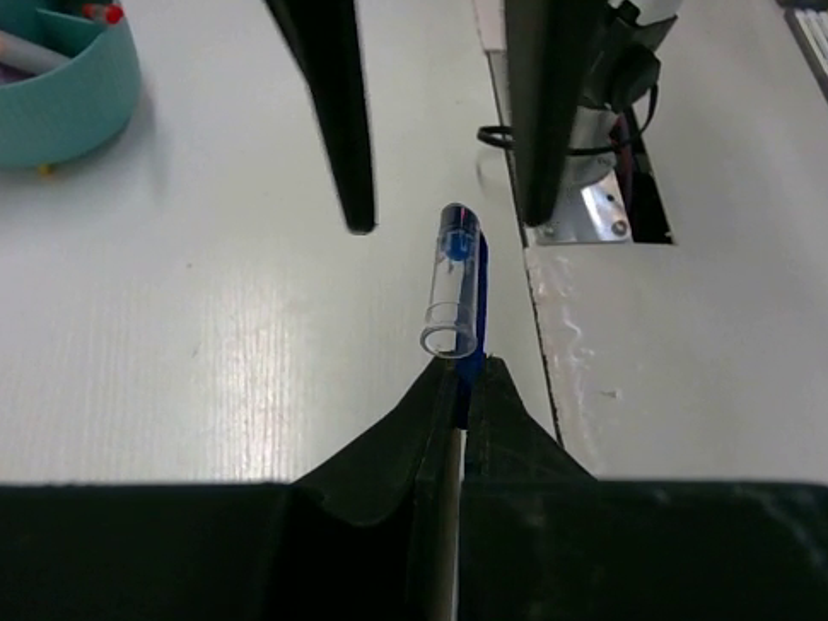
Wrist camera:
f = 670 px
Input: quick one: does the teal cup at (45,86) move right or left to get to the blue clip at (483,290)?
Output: right
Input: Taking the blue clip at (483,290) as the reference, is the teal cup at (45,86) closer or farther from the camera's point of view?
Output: farther
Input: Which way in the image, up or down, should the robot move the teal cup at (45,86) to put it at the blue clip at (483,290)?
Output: down
